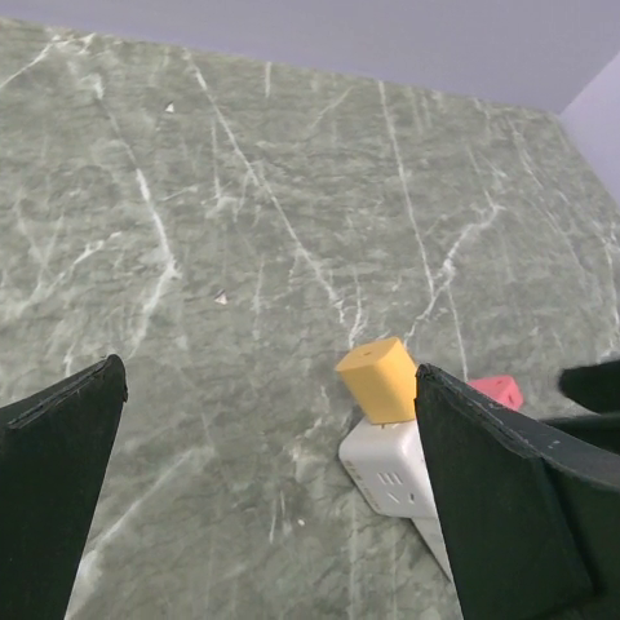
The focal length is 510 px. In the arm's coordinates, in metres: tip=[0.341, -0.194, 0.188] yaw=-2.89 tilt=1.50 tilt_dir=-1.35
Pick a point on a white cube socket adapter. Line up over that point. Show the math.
White cube socket adapter: at (381, 455)
Where the gripper would land: (159, 510)
Error right in the picture ≈ 0.111 m
Error up in the picture ≈ 0.029 m
Picture right, in the arm's axes = (cos(yaw), sin(yaw)) = (cos(-2.89), sin(-2.89)) = (-0.969, -0.249)
Picture up, in the arm's axes = (-sin(yaw), cos(yaw)) = (0.249, -0.969)
Move = error right × picture right + error up × picture up = 0.111 × (-0.969, -0.249) + 0.029 × (0.249, -0.969) = (-0.100, -0.056) m
Target = tip + move = (0.341, -0.194) + (-0.100, -0.056) = (0.241, -0.250) m
Length of the move = √((-0.100)² + (-0.056)²) = 0.115 m
Already lined up (within 0.02 m)? 0.115 ≥ 0.02, so no
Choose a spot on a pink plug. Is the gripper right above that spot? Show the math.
Pink plug: at (501, 388)
Where the gripper would land: (159, 510)
Error right in the picture ≈ 0.196 m
Error up in the picture ≈ 0.081 m
Picture right, in the arm's axes = (cos(yaw), sin(yaw)) = (cos(-2.89), sin(-2.89)) = (-0.969, -0.249)
Picture up, in the arm's axes = (-sin(yaw), cos(yaw)) = (0.249, -0.969)
Move = error right × picture right + error up × picture up = 0.196 × (-0.969, -0.249) + 0.081 × (0.249, -0.969) = (-0.170, -0.127) m
Target = tip + move = (0.341, -0.194) + (-0.170, -0.127) = (0.171, -0.321) m
Length of the move = √((-0.170)² + (-0.127)²) = 0.212 m
Lined up (within 0.02 m)? 0.212 ≥ 0.02, so no
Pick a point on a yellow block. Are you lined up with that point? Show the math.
Yellow block: at (377, 371)
Where the gripper would land: (159, 510)
Error right in the picture ≈ 0.097 m
Error up in the picture ≈ 0.067 m
Picture right, in the arm's axes = (cos(yaw), sin(yaw)) = (cos(-2.89), sin(-2.89)) = (-0.969, -0.249)
Picture up, in the arm's axes = (-sin(yaw), cos(yaw)) = (0.249, -0.969)
Move = error right × picture right + error up × picture up = 0.097 × (-0.969, -0.249) + 0.067 × (0.249, -0.969) = (-0.077, -0.089) m
Target = tip + move = (0.341, -0.194) + (-0.077, -0.089) = (0.264, -0.283) m
Length of the move = √((-0.077)² + (-0.089)²) = 0.118 m
Lined up (within 0.02 m)? 0.118 ≥ 0.02, so no
